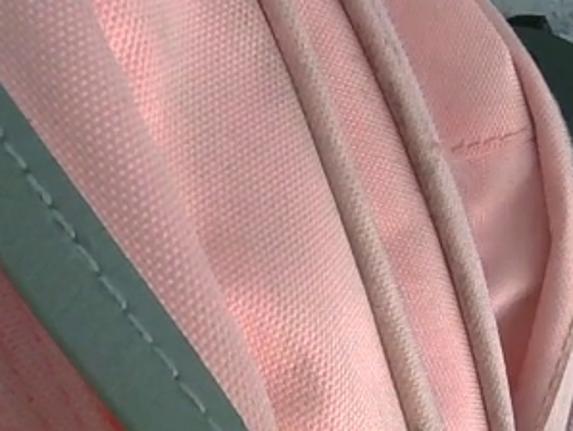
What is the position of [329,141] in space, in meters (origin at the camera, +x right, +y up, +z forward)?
(0.006, 0.010, 0.107)

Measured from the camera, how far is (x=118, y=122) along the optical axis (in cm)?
8.3

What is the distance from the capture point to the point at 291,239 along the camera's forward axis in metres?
0.101

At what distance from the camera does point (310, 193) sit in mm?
105

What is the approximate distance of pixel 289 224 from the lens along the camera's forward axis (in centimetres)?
10.2

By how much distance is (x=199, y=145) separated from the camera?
3.85 inches

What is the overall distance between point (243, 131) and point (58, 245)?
42 millimetres

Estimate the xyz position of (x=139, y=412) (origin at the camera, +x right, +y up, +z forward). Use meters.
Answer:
(-0.013, -0.017, 0.064)

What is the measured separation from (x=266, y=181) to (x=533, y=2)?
0.627 meters

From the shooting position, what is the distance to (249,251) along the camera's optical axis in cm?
9.8

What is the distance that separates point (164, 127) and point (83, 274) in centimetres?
3.4

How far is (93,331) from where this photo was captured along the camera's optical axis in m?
0.065

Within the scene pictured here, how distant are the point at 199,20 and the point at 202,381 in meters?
0.053

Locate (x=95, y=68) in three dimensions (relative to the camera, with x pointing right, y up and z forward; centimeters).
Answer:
(-2.1, 1.6, 8.4)

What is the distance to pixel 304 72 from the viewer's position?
10.7 cm

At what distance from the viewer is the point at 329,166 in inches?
4.22
